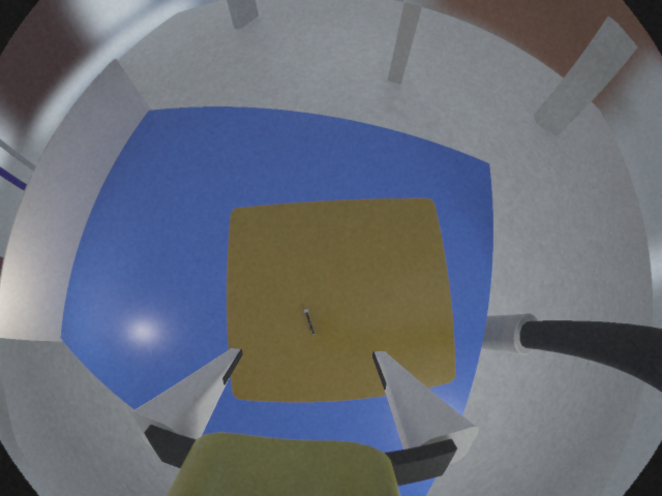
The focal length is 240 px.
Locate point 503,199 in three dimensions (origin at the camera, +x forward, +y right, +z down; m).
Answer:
(1.195, 1.073, -0.300)

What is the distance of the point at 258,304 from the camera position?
1.298 ft

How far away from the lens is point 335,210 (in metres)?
0.444

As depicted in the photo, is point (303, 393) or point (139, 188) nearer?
point (303, 393)

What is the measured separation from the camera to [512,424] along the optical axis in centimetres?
82.6

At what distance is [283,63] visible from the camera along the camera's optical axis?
4.984 ft

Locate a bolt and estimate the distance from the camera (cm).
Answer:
(306, 312), 38.7 cm

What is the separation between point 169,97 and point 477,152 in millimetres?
2500

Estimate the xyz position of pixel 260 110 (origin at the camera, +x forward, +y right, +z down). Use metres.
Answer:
(0.521, -0.181, -0.353)

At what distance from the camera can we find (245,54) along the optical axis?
1595 millimetres

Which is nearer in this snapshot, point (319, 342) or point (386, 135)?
point (319, 342)

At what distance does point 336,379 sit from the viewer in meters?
0.362

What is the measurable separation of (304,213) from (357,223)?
0.100 meters

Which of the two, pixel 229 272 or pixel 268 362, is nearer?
pixel 268 362

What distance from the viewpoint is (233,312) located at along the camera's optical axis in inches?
15.38

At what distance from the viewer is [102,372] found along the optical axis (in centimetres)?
33.5

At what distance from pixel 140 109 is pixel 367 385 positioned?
996mm

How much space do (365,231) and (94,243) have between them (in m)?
0.711
